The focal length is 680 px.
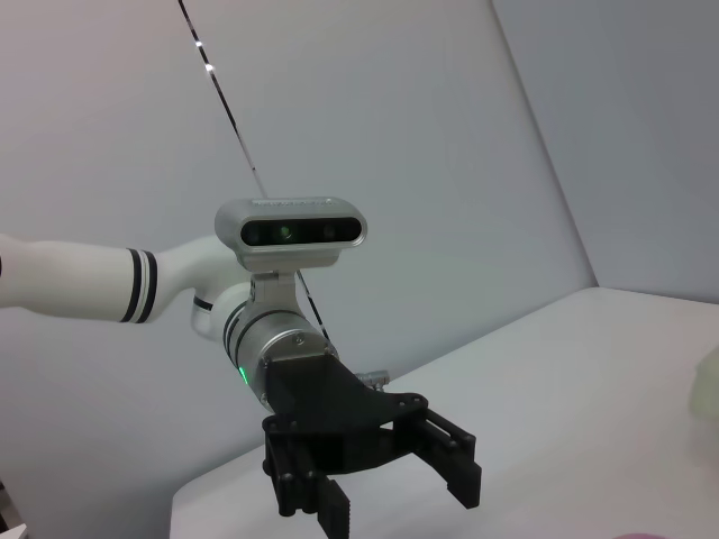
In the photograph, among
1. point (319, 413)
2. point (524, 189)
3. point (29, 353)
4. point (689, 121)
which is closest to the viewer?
point (319, 413)

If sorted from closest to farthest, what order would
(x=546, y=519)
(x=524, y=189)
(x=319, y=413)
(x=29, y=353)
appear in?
(x=319, y=413) < (x=546, y=519) < (x=29, y=353) < (x=524, y=189)

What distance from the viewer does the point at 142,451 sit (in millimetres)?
792

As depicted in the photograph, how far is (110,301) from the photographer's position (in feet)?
1.664

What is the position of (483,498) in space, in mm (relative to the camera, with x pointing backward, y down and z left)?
(-523, 173, -89)

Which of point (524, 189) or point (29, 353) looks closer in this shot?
point (29, 353)

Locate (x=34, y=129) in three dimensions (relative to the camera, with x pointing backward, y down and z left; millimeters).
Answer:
(-730, -151, 354)

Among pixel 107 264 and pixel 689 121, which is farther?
pixel 689 121

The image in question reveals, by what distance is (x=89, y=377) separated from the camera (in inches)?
30.29

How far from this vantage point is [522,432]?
0.597 meters

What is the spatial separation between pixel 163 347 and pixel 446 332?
35.2 centimetres

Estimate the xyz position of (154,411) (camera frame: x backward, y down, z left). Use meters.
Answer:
(-0.792, 0.162, 0.246)

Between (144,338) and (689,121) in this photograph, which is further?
(144,338)

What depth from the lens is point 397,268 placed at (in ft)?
2.818

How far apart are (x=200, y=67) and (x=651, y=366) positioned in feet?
1.856

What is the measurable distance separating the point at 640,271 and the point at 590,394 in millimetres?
250

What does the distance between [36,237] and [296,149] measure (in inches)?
11.83

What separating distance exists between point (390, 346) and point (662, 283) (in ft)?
1.081

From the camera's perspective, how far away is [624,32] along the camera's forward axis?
2.184ft

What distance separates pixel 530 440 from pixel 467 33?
508mm

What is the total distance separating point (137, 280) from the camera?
0.513 m

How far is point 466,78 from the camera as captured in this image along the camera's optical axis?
33.30 inches

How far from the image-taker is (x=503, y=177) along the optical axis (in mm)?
874
